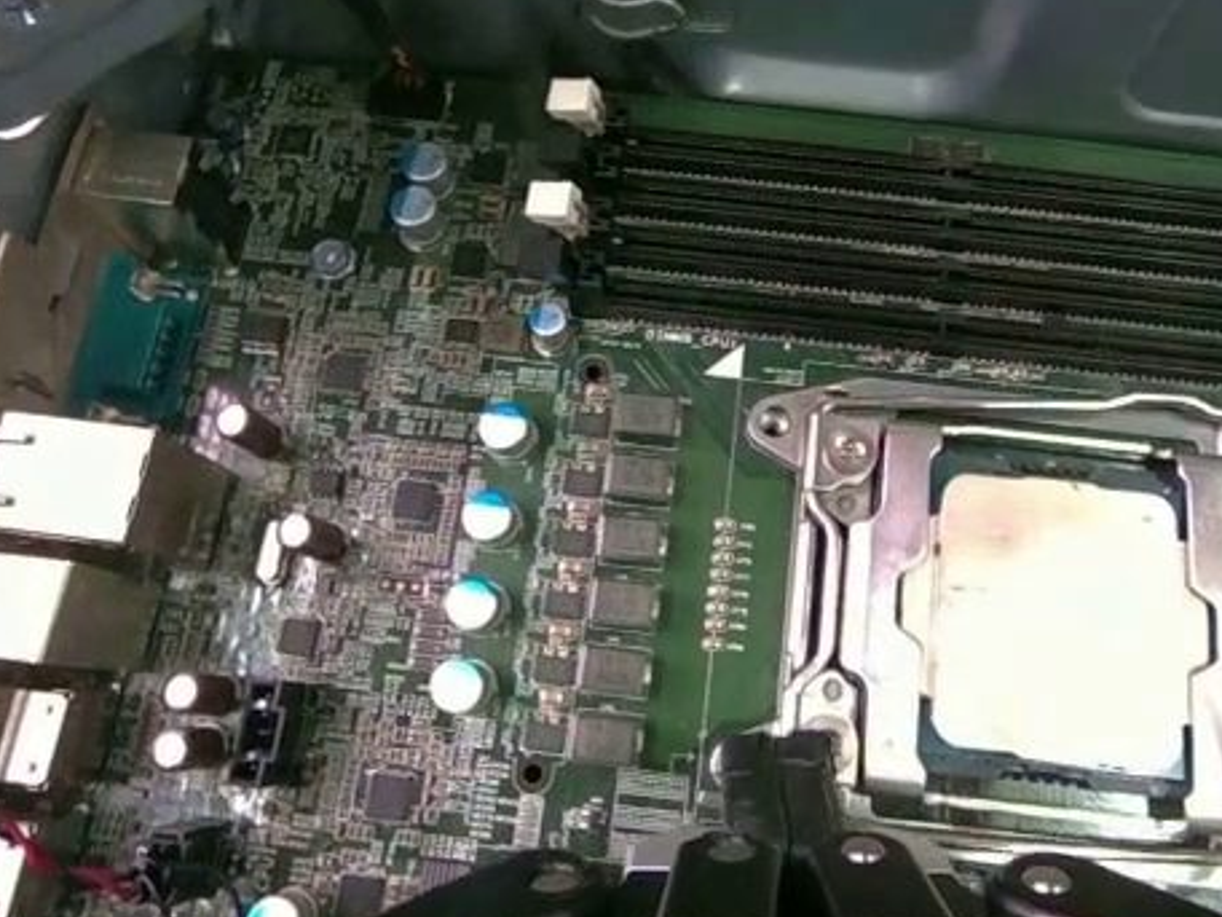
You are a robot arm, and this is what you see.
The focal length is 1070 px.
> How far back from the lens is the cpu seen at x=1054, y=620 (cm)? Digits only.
16.7
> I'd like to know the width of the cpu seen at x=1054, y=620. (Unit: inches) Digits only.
1.9
